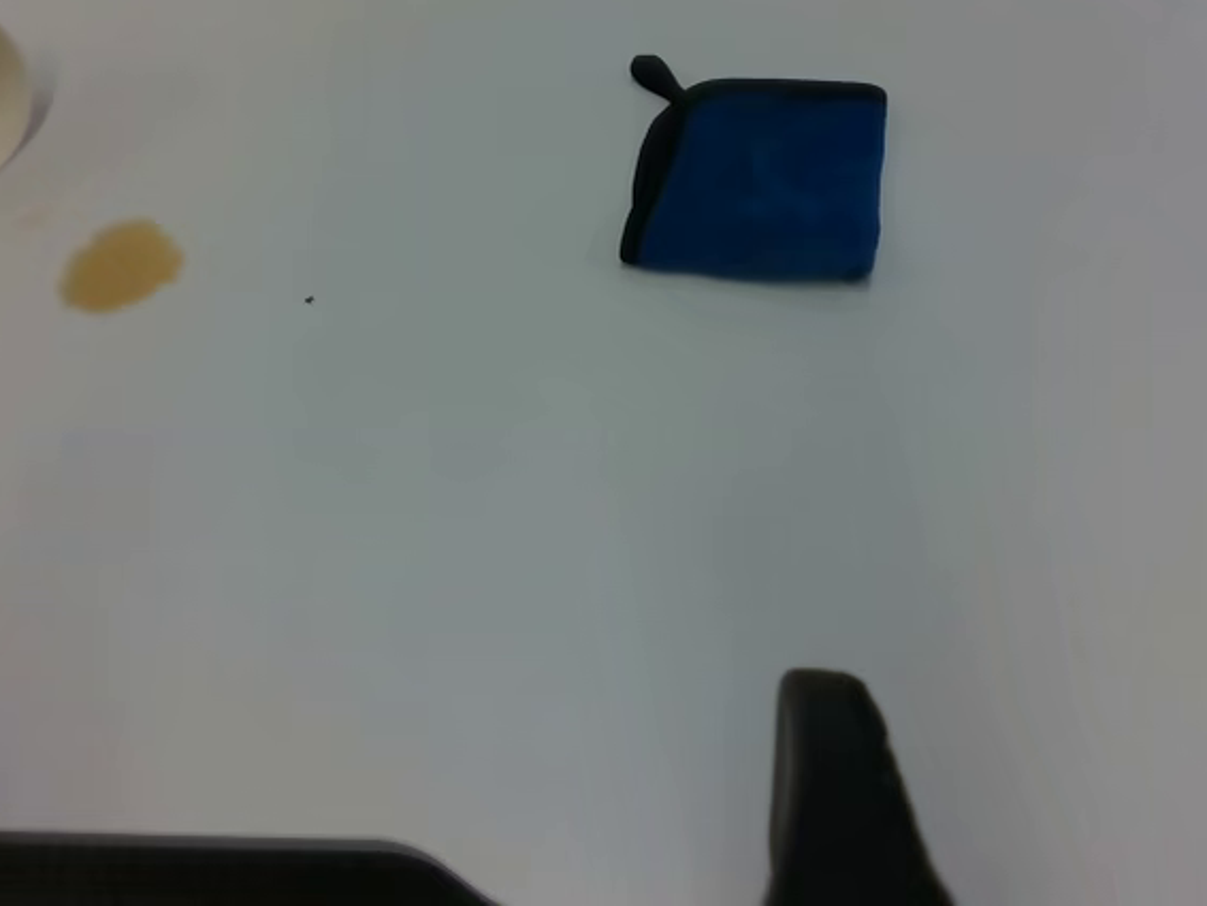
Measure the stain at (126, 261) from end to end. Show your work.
Actual size ≈ 5.6 cm
Endpoints: (63, 293), (172, 239)
Apparent size = √((172 - 63)² + (293 - 239)²) = 122 px
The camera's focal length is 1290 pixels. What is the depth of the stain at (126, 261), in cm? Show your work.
Depth = focal length × actual size / apparent size = 1290 × 5.6 / 122 = 59.2 cm
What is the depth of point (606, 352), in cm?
57.3
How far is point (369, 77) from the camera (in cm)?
67.4
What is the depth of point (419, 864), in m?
0.46
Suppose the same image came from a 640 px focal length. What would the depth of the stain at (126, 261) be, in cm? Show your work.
Depth = focal length × actual size / apparent size = 640 × 5.6 / 122 = 29.4 cm
